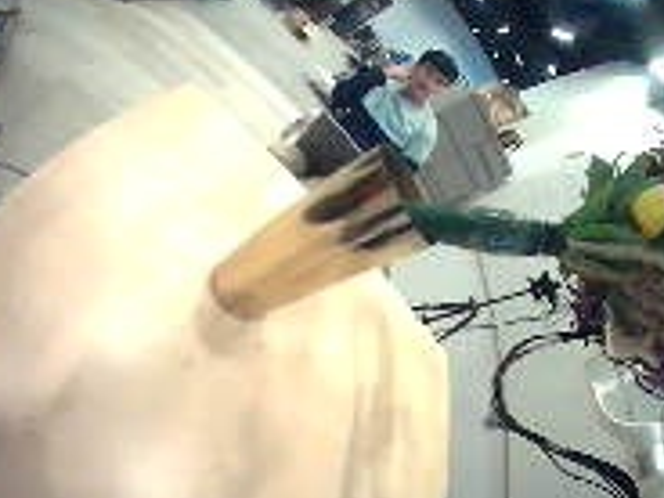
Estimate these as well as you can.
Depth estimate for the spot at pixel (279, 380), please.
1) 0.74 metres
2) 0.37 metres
2) 0.37 metres
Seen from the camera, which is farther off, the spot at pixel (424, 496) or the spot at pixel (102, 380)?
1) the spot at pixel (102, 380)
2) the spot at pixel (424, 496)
2) the spot at pixel (424, 496)
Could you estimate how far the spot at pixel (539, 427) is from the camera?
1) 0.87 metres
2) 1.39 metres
1) 0.87 metres
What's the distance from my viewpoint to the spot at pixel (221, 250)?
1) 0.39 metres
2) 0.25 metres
1) 0.39 metres
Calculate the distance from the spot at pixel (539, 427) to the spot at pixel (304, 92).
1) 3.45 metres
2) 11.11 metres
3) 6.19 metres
1) 3.45 metres
